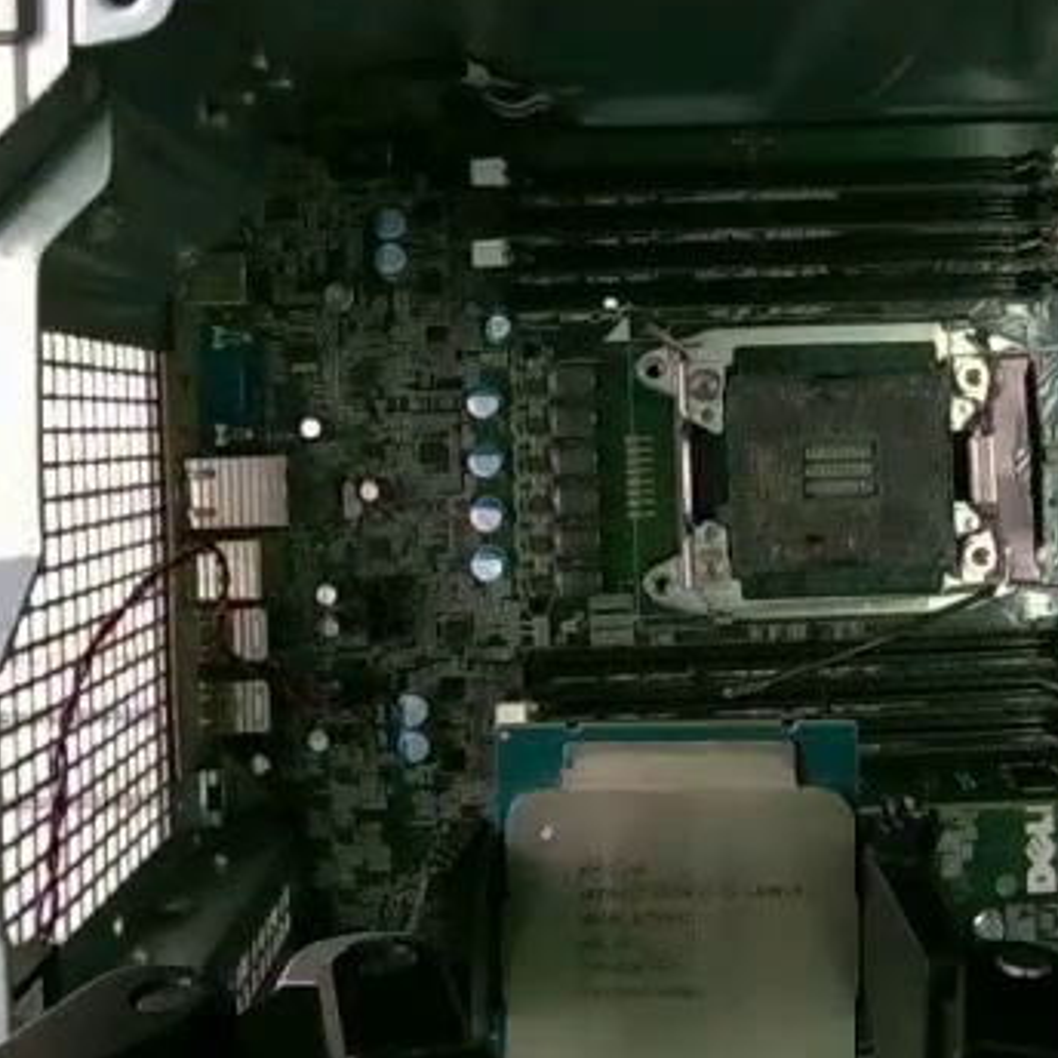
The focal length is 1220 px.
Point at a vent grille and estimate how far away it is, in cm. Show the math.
Position in the image: (106, 536)
Opposite edges: (84, 339), (84, 918)
Size in the image = 918 - 339 = 579 px
Actual size ≈ 10.6 cm
Distance from the camera = focal length · actual size / size in the image = 1220 · 10.6 / 579 = 22.3 cm
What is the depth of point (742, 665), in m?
0.317
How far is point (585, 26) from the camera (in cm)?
22.3
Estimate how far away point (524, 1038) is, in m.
0.146
